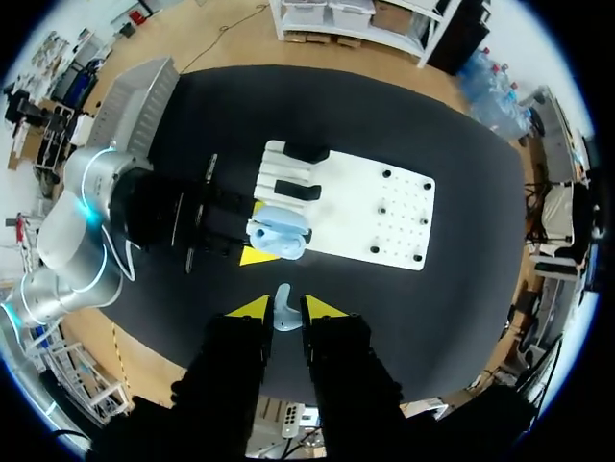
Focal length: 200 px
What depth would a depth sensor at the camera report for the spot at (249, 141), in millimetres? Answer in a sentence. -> The picture puts the spot at (249, 141) at a depth of 320 mm.
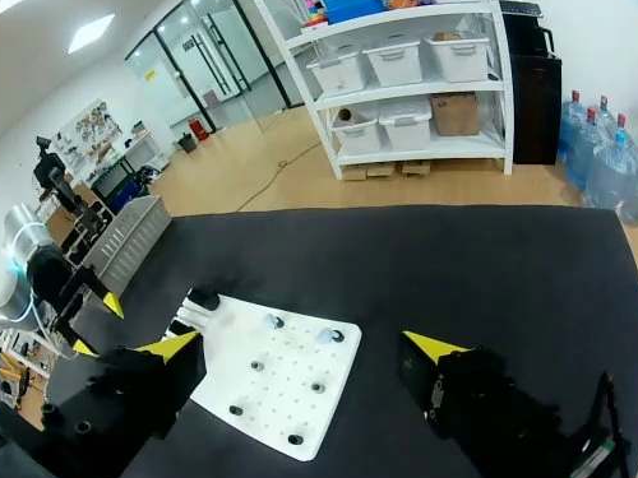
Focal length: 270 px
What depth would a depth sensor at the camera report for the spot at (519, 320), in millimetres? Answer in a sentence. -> The picture puts the spot at (519, 320) at a depth of 214 mm.
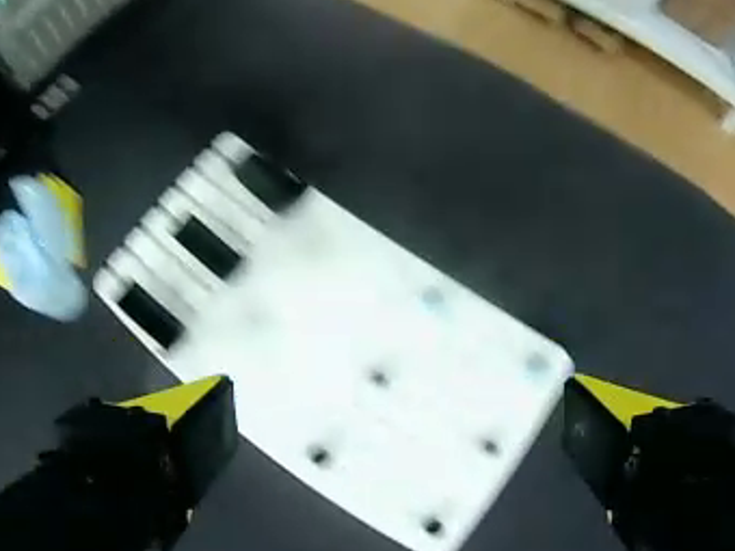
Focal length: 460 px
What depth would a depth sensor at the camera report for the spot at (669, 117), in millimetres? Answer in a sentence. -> The picture puts the spot at (669, 117) at a depth of 1218 mm.
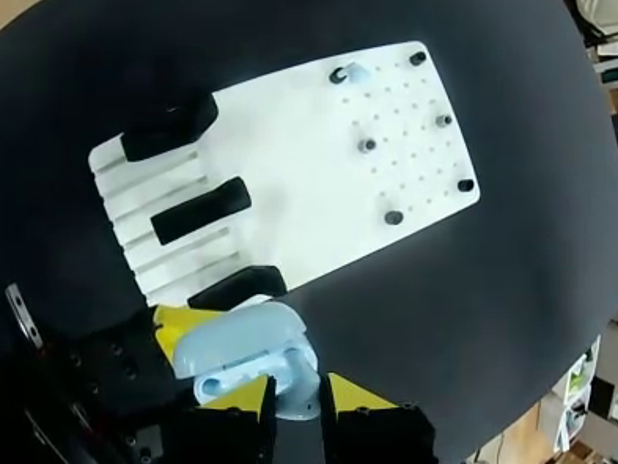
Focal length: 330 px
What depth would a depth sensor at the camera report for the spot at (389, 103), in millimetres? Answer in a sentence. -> The picture puts the spot at (389, 103) at a depth of 253 mm.
